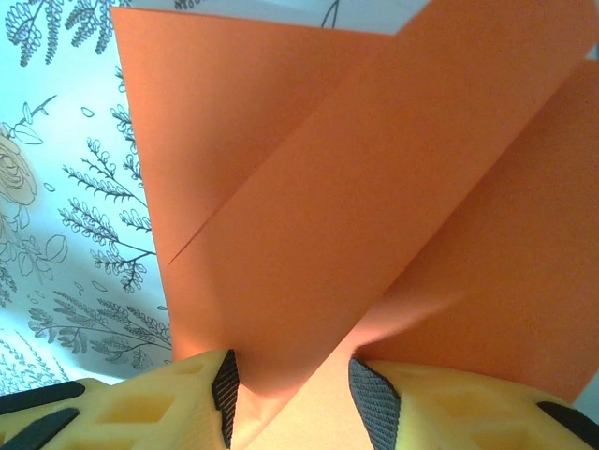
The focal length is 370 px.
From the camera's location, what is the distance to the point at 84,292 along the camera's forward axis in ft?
0.44

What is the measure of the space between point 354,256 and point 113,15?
2.68 inches

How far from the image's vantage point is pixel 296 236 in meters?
0.07

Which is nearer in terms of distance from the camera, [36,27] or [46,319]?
[36,27]

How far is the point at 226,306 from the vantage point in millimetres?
93

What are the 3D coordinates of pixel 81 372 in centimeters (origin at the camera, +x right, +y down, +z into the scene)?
(-10.6, 7.1, 17.4)

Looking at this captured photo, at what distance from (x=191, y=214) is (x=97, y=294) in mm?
69

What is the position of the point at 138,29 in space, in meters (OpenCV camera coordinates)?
(-0.032, -0.038, 0.071)

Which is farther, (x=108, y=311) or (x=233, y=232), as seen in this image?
(x=108, y=311)

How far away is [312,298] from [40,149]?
90 millimetres

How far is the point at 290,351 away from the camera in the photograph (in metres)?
0.09

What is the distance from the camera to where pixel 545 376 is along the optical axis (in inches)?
2.70

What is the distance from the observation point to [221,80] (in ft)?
0.22

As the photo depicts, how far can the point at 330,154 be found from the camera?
6.5cm

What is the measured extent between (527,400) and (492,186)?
0.04 m

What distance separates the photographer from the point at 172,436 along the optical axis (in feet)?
0.18

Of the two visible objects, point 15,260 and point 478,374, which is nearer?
point 478,374

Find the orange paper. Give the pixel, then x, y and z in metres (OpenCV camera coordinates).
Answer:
[328, 187], at (0.005, -0.007, 0.067)
